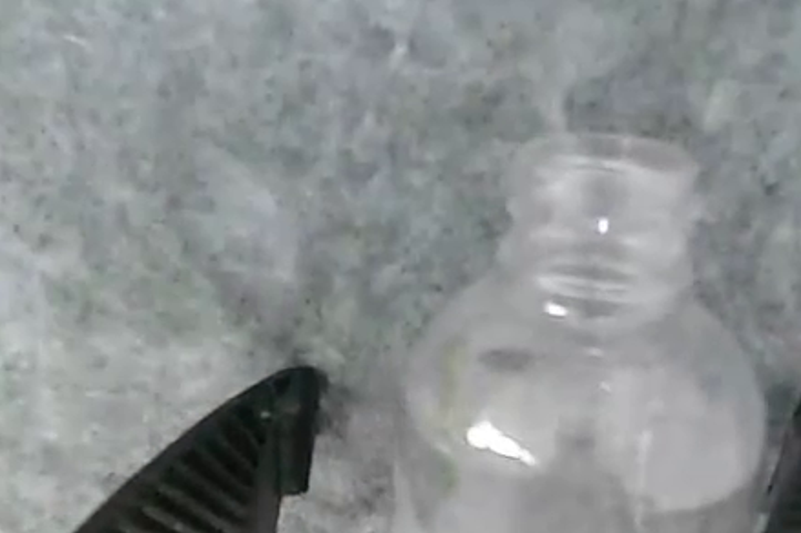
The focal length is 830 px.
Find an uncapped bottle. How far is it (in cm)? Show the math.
Position in the image: (577, 435)
Opposite edges: (400, 408), (768, 421)
Size in pixels = √((768 - 400)² + (421 - 408)²) = 368 px
Physical size ≈ 4.9 cm
Distance = focal length · physical size / size in pixels = 830 · 4.9 / 368 = 11.1 cm
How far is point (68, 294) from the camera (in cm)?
11.3
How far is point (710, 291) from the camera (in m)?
0.11
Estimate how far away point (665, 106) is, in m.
0.10
